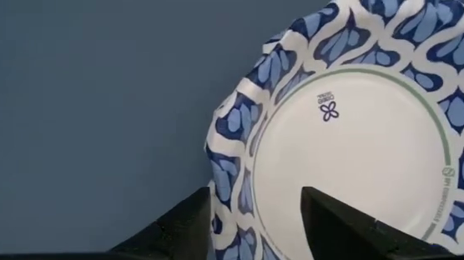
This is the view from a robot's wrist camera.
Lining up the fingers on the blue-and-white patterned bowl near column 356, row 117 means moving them 2.4 inches to the right and 0.8 inches up.
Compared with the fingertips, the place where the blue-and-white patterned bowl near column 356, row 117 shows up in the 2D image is higher.
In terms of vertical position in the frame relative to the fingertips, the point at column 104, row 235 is further down.
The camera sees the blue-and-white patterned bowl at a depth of 6.1 inches.
